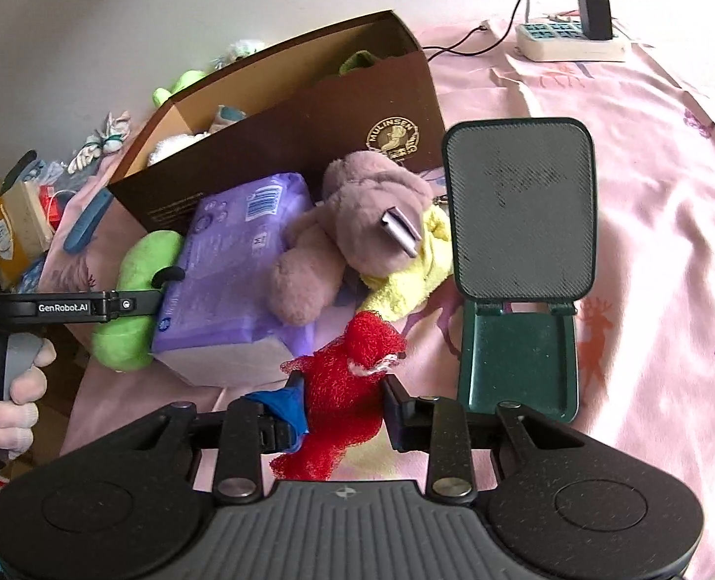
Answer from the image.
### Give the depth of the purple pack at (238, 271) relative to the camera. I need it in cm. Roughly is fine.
22 centimeters.

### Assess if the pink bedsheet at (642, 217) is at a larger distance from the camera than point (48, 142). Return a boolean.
False

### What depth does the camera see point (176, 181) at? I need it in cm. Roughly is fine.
29 centimeters.

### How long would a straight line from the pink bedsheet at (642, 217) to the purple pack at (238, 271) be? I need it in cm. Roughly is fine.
30 centimeters.

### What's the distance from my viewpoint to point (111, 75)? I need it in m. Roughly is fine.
0.62 meters.

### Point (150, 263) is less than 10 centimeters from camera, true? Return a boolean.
False

